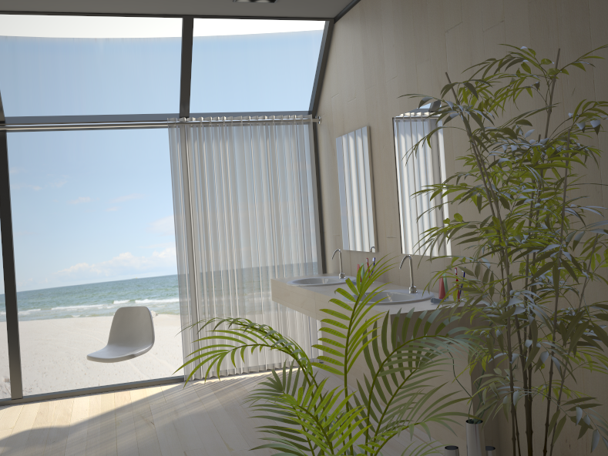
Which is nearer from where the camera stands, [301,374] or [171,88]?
[301,374]

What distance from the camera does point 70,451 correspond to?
3.97 metres

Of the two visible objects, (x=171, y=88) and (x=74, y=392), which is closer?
(x=74, y=392)

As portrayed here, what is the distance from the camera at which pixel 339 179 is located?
5.27 m

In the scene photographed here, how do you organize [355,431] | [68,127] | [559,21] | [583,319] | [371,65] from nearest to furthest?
[583,319]
[559,21]
[355,431]
[371,65]
[68,127]

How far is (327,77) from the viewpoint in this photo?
17.9ft

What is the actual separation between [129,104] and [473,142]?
1424cm

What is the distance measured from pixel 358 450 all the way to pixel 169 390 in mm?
2080

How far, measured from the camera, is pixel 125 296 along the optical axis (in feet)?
50.2

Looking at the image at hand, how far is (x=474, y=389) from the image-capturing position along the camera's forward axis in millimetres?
3315

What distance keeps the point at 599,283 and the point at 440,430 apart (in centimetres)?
145

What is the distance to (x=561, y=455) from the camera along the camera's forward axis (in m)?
2.89

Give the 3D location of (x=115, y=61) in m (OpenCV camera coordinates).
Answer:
(-4.22, -3.75, 15.26)

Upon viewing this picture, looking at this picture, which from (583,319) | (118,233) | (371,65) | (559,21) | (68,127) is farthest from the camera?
(118,233)

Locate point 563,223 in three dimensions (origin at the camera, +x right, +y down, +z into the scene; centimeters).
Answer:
(80, -1, 208)

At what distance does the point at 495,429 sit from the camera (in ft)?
11.0

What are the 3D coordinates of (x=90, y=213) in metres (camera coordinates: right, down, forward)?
(-4.72, -0.32, 15.12)

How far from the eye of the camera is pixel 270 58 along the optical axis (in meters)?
15.7

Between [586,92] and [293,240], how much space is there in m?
3.37

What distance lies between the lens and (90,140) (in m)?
15.1

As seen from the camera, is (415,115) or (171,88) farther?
(171,88)

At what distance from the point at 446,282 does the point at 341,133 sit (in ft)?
6.42

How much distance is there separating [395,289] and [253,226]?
171cm
